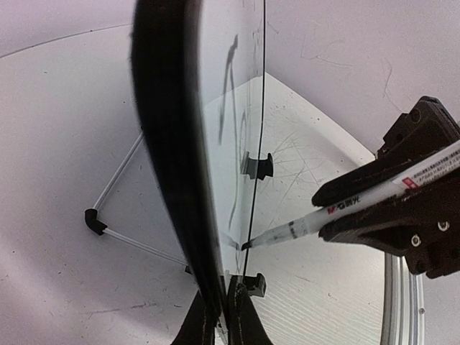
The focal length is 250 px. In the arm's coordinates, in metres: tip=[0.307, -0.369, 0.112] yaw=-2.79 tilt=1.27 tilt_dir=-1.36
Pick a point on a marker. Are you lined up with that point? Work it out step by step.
Marker: pixel (326, 215)
Spot straight below the gripper: (169, 324)
Error right in the picture ~ 0.031 m
Error up in the picture ~ 0.024 m
Picture right, in the arm's axes = (cos(yaw), sin(yaw)) = (cos(-2.79), sin(-2.79)) = (-0.939, -0.344)
Picture up, in the arm's axes = (-sin(yaw), cos(yaw)) = (0.344, -0.939)
Move = error right * picture right + error up * picture up = 0.031 * (-0.939, -0.344) + 0.024 * (0.344, -0.939) = (-0.021, -0.033) m
Goal = tip + move = (0.307, -0.369) + (-0.021, -0.033) = (0.286, -0.402) m
Distance to move = sqrt((-0.021)**2 + (-0.033)**2) = 0.039 m
Lined up (within 0.02 m)? 0.039 >= 0.02, so no
